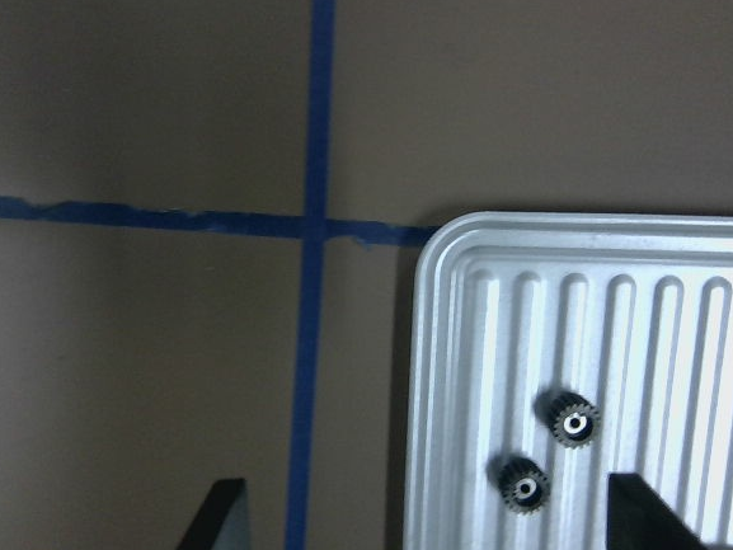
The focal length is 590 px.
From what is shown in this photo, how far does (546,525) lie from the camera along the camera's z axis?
0.274 metres

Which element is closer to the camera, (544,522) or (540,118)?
(540,118)

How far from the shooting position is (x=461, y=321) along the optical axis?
26.3cm

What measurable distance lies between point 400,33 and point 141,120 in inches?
4.71

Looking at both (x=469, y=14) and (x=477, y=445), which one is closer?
(x=469, y=14)

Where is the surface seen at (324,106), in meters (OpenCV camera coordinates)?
(-0.018, -0.073, 0.257)

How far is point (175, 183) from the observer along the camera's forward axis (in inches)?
10.49

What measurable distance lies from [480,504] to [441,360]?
0.237ft

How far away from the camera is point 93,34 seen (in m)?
0.260

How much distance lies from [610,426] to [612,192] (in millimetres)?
105

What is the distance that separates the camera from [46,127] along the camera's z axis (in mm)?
267

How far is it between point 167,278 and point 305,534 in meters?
0.138

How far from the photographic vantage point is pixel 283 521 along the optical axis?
11.15 inches

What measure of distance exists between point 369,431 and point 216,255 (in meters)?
0.107

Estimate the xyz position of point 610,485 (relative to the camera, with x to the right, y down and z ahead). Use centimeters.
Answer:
(5.9, 5.1, 14.1)

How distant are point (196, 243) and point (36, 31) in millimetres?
116

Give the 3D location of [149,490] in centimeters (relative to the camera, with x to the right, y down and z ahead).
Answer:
(-10.5, 10.4, 28.7)

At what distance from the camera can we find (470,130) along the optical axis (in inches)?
9.98

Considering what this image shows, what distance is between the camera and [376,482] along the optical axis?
0.911ft

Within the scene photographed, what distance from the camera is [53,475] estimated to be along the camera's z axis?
28.9 centimetres
